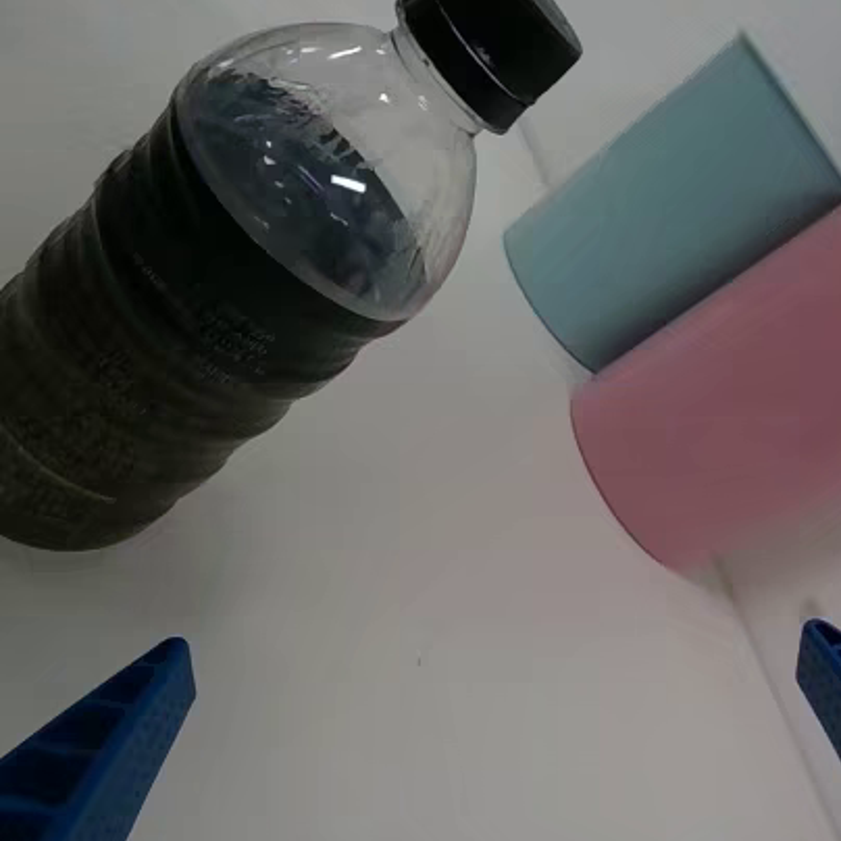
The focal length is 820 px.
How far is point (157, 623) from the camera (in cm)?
23.5
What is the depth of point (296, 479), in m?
0.313
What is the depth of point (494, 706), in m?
0.333
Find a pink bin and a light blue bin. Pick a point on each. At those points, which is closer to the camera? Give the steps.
Pink bin: at (833, 354), depth ≈ 46.0 cm
Light blue bin: at (727, 169), depth ≈ 53.4 cm
Compare the depths: 46.0 < 53.4
Closer to the camera: pink bin
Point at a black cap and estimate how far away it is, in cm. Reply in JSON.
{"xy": [483, 21], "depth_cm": 15.2}
